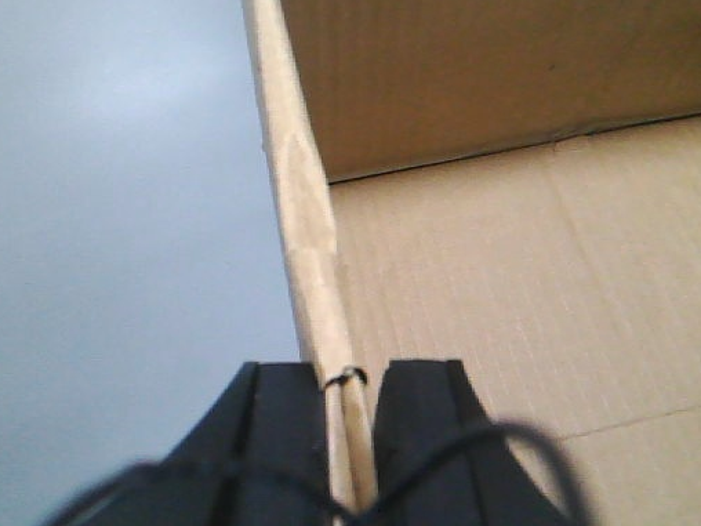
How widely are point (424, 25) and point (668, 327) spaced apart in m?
0.173

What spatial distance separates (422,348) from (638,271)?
112mm

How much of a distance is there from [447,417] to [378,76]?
213 mm

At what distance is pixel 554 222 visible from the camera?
33.7 centimetres

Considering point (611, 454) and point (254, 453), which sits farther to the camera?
point (611, 454)

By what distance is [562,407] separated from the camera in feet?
0.957

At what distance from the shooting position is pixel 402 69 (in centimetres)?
28.2

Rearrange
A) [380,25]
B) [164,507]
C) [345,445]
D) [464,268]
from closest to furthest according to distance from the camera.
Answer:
[164,507] < [345,445] < [380,25] < [464,268]

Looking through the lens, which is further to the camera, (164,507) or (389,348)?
(389,348)

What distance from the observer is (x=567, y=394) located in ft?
0.966

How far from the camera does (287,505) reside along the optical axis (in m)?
0.079

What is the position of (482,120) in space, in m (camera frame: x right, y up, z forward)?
(0.064, 0.069, 0.327)

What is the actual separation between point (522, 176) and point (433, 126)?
0.059 metres

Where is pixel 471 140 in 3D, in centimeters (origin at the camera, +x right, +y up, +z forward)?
(6.0, 6.1, 33.8)

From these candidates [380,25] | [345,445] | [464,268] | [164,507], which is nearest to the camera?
[164,507]

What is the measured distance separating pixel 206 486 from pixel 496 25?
24.1 cm

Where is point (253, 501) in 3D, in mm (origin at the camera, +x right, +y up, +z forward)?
(-11, -27, 79)

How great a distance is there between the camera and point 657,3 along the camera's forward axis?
27.9 centimetres

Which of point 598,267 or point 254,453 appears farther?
point 598,267

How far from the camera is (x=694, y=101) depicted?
0.354 metres

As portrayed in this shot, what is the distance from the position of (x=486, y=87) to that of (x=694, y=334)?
0.144m

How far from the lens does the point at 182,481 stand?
0.077 metres

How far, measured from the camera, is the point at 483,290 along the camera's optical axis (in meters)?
0.316
